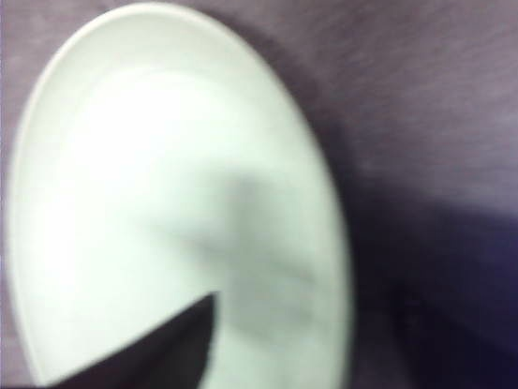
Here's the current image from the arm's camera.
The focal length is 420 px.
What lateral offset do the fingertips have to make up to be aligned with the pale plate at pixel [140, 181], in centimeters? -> 7.3 cm to the left.
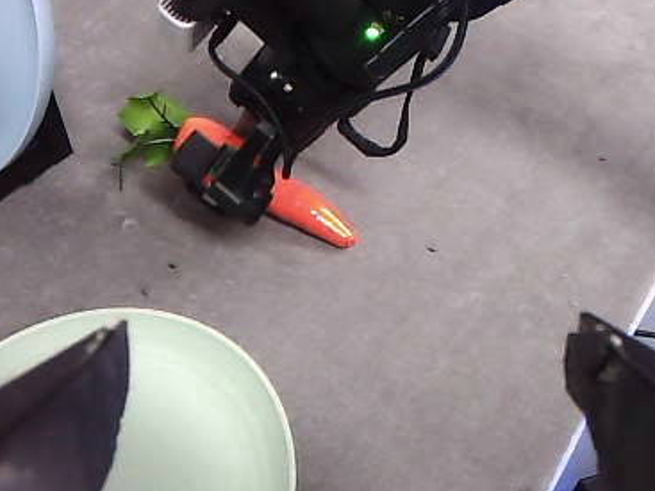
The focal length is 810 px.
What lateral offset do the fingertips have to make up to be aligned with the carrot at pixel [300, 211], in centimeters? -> 3.3 cm to the left.
